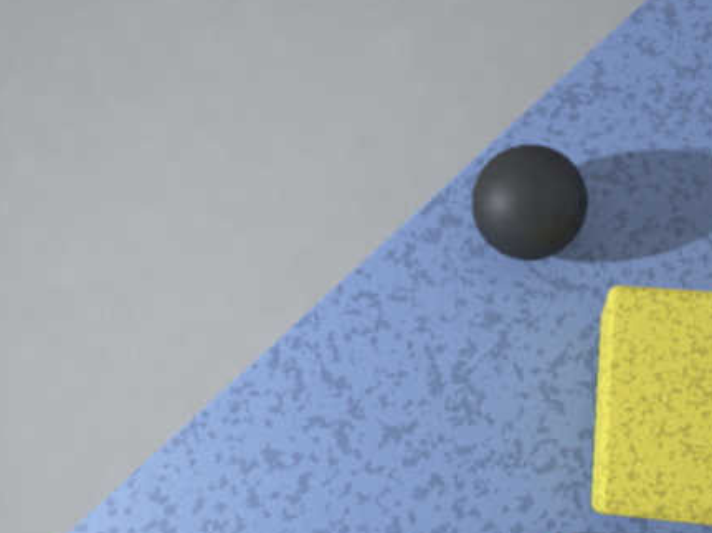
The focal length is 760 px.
Distance from camera: which is greater, the ball at 529,202 or pixel 151,240?

pixel 151,240

Tell me the depth offset from pixel 91,518 to pixel 172,307. I need it in inches. Just the number.

38.5

From where this photo was taken, how far away is pixel 389,101? I need it in inches. Just the number.

51.6

Which one's nearer, pixel 433,316 or pixel 491,23?

pixel 433,316

Compute the depth of pixel 225,507 in camera coordinates. I need it in inches. Just the number.

11.4

What is the distance between the ball at 529,202 and pixel 91,518, measured point to point? I need it in inches. Just the number.

8.0

